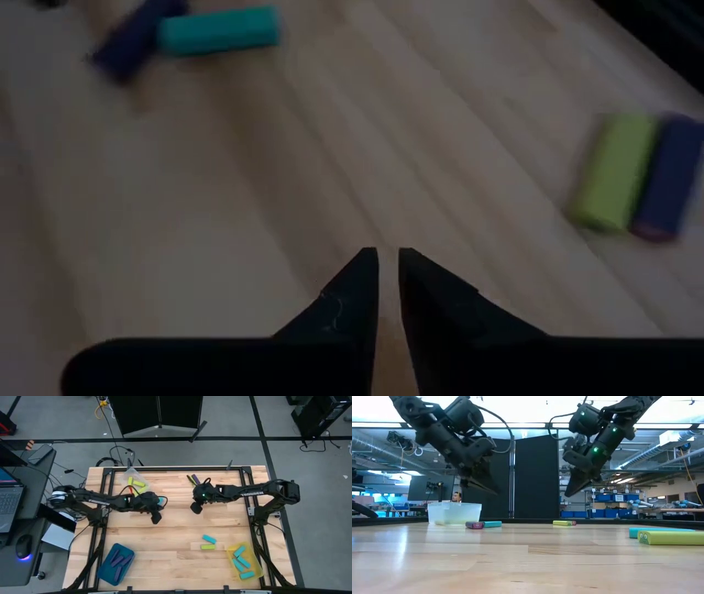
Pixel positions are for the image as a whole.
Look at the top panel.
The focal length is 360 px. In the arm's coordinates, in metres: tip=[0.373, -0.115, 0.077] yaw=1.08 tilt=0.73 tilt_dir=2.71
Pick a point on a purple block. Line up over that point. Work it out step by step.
Purple block: at (670, 177)
Where the gripper would land: (383, 293)
Offset right in the image ≈ 0.157 m
Offset up in the image ≈ 0.059 m
Image right, in the arm's axes = (cos(yaw), sin(yaw)) = (cos(1.08), sin(1.08)) = (0.471, 0.882)
Image up, in the arm's axes = (-sin(yaw), cos(yaw)) = (-0.882, 0.471)
Move = offset right * image right + offset up * image up = 0.157 * (0.471, 0.882) + 0.059 * (-0.882, 0.471) = (0.022, 0.166) m
Target = tip + move = (0.373, -0.115) + (0.022, 0.166) = (0.395, 0.051) m
Length of the move = sqrt(0.022^2 + 0.166^2) = 0.167 m
Lined up to begin with (within 0.02 m)? 0.167 >= 0.02, so no
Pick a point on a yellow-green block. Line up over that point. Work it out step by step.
Yellow-green block: at (611, 170)
Where the gripper would land: (383, 293)
Offset right in the image ≈ 0.126 m
Offset up in the image ≈ 0.063 m
Image right, in the arm's axes = (cos(yaw), sin(yaw)) = (cos(1.08), sin(1.08)) = (0.471, 0.882)
Image up, in the arm's axes = (-sin(yaw), cos(yaw)) = (-0.882, 0.471)
Move = offset right * image right + offset up * image up = 0.126 * (0.471, 0.882) + 0.063 * (-0.882, 0.471) = (0.004, 0.141) m
Target = tip + move = (0.373, -0.115) + (0.004, 0.141) = (0.377, 0.026) m
Length of the move = sqrt(0.004^2 + 0.141^2) = 0.141 m
Lined up to begin with (within 0.02 m)? 0.141 >= 0.02, so no
